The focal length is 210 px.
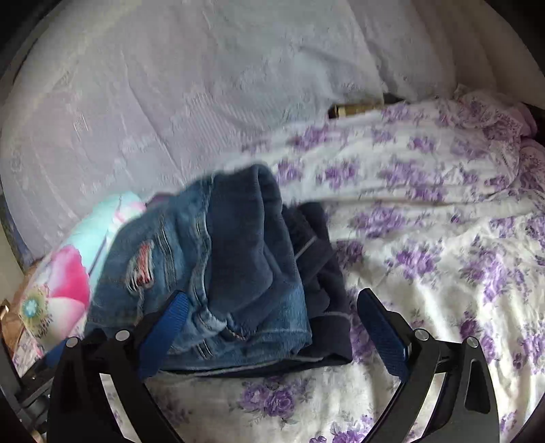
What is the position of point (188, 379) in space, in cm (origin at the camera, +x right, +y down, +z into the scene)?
(-7.4, 12.7, 13.7)

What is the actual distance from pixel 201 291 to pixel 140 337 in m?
0.05

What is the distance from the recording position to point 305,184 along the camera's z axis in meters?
0.27

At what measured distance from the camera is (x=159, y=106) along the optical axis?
341 mm

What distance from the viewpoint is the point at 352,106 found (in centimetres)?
30.9

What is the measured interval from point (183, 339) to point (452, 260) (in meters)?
0.23

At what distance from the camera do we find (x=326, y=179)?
0.26 meters

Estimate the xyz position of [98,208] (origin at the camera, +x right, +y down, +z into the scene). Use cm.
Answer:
(-42.1, -5.7, 36.8)

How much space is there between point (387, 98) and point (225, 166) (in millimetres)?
336

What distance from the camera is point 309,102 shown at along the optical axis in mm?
307

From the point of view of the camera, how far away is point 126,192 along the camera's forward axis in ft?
1.42

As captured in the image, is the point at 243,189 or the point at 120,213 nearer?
the point at 243,189

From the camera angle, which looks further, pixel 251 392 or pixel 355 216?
pixel 355 216

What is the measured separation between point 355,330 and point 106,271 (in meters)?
0.25

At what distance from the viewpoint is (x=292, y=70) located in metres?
0.28

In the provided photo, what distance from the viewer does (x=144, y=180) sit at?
44.4 centimetres

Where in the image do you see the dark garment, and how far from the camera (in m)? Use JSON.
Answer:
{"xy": [324, 273], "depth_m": 0.167}

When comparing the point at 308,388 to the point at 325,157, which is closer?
the point at 308,388
